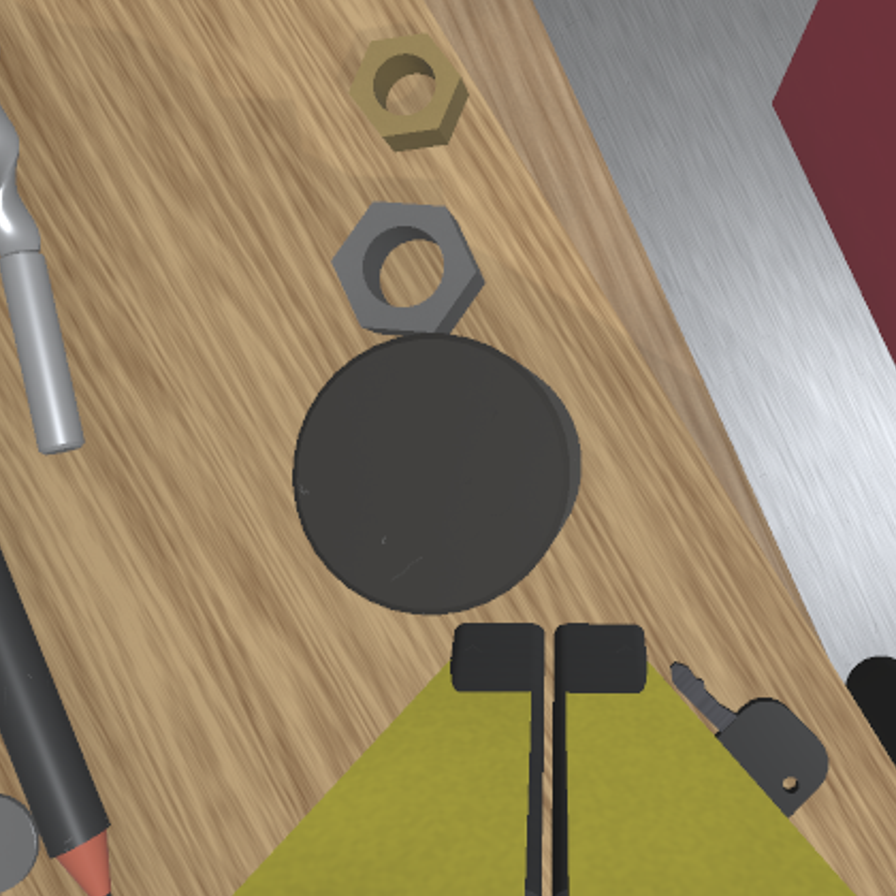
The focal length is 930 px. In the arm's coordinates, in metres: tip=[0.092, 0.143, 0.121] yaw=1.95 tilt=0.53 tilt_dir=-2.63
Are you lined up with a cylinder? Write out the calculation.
Cylinder: at (434, 472)
Going straight down, the gripper lands at: (593, 534)
Gap right in the image ~ -0.031 m
Gap up in the image ~ 0.018 m
Image right, in the arm's axes = (cos(yaw), sin(yaw)) = (cos(1.95), sin(1.95)) = (-0.370, 0.929)
Image up, in the arm's axes = (-sin(yaw), cos(yaw)) = (-0.929, -0.370)
Move = gap right * image right + gap up * image up = -0.031 * (-0.370, 0.929) + 0.018 * (-0.929, -0.370) = (-0.005, -0.035) m
New position = tip + move = (0.092, 0.143) + (-0.005, -0.035) = (0.087, 0.108) m
Distance to move = sqrt((-0.005)**2 + (-0.035)**2) = 0.035 m
Lined up (within 0.02 m)? 0.035 >= 0.02, so no
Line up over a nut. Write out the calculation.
Nut: at (380, 244)
Going straight down, the gripper lands at: (593, 534)
Gap right in the image ~ -0.055 m
Gap up in the image ~ 0.075 m
Image right, in the arm's axes = (cos(yaw), sin(yaw)) = (cos(1.95), sin(1.95)) = (-0.370, 0.929)
Image up, in the arm's axes = (-sin(yaw), cos(yaw)) = (-0.929, -0.370)
Move = gap right * image right + gap up * image up = -0.055 * (-0.370, 0.929) + 0.075 * (-0.929, -0.370) = (-0.049, -0.079) m
New position = tip + move = (0.092, 0.143) + (-0.049, -0.079) = (0.043, 0.064) m
Distance to move = sqrt((-0.049)**2 + (-0.079)**2) = 0.093 m
Lined up before moving (within 0.02 m)? 0.093 >= 0.02, so no
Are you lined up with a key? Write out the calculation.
Key: at (762, 741)
Going straight down, the gripper lands at: (593, 534)
Gap right in the image ~ 0.042 m
Gap up in the image ~ -0.050 m
Image right, in the arm's axes = (cos(yaw), sin(yaw)) = (cos(1.95), sin(1.95)) = (-0.370, 0.929)
Image up, in the arm's axes = (-sin(yaw), cos(yaw)) = (-0.929, -0.370)
Move = gap right * image right + gap up * image up = 0.042 * (-0.370, 0.929) + (-0.050) * (-0.929, -0.370) = (0.031, 0.058) m
New position = tip + move = (0.092, 0.143) + (0.031, 0.058) = (0.123, 0.201) m
Distance to move = sqrt(0.031**2 + 0.058**2) = 0.066 m
Lined up (within 0.02 m)? 0.066 >= 0.02, so no
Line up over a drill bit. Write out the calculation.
Drill bit: at (20, 250)
Going straight down, the gripper lands at: (593, 534)
Gap right in the image ~ -0.153 m
Gap up in the image ~ 0.074 m
Image right, in the arm's axes = (cos(yaw), sin(yaw)) = (cos(1.95), sin(1.95)) = (-0.370, 0.929)
Image up, in the arm's axes = (-sin(yaw), cos(yaw)) = (-0.929, -0.370)
Move = gap right * image right + gap up * image up = -0.153 * (-0.370, 0.929) + 0.074 * (-0.929, -0.370) = (-0.012, -0.170) m
New position = tip + move = (0.092, 0.143) + (-0.012, -0.170) = (0.080, -0.027) m
Distance to move = sqrt((-0.012)**2 + (-0.170)**2) = 0.170 m
Lined up before moving (within 0.02 m)? 0.170 >= 0.02, so no
